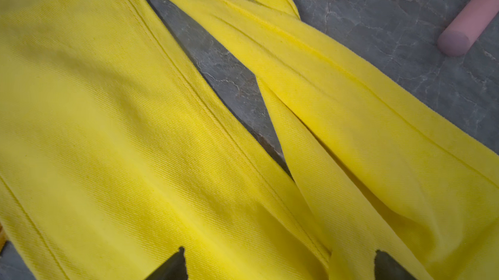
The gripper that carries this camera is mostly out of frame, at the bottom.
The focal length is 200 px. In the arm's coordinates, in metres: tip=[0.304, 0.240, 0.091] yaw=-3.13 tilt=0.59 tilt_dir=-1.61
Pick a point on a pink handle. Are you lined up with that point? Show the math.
Pink handle: pixel (465, 28)
Where the gripper would land: (274, 230)
Offset right in the image ≈ 0.165 m
Offset up in the image ≈ 0.162 m
Image right, in the arm's axes = (cos(yaw), sin(yaw)) = (cos(-3.13), sin(-3.13)) = (-1.000, -0.012)
Image up, in the arm's axes = (-sin(yaw), cos(yaw)) = (0.012, -1.000)
Move = offset right × image right + offset up × image up = 0.165 × (-1.000, -0.012) + 0.162 × (0.012, -1.000) = (-0.163, -0.164) m
Goal = tip + move = (0.304, 0.240) + (-0.163, -0.164) = (0.141, 0.076) m
Length of the move = √((-0.163)² + (-0.164)²) = 0.231 m
Lined up (within 0.02 m)? 0.231 ≥ 0.02, so no
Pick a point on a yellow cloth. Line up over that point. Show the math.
Yellow cloth: pixel (130, 171)
Where the gripper would land: (274, 230)
Offset right in the image ≈ -0.120 m
Offset up in the image ≈ 0.044 m
Image right, in the arm's axes = (cos(yaw), sin(yaw)) = (cos(-3.13), sin(-3.13)) = (-1.000, -0.012)
Image up, in the arm's axes = (-sin(yaw), cos(yaw)) = (0.012, -1.000)
Move = offset right × image right + offset up × image up = -0.120 × (-1.000, -0.012) + 0.044 × (0.012, -1.000) = (0.121, -0.043) m
Goal = tip + move = (0.304, 0.240) + (0.121, -0.043) = (0.425, 0.197) m
Length of the move = √(0.121² + (-0.043)²) = 0.128 m
Lined up before moving (within 0.02 m)? 0.128 ≥ 0.02, so no
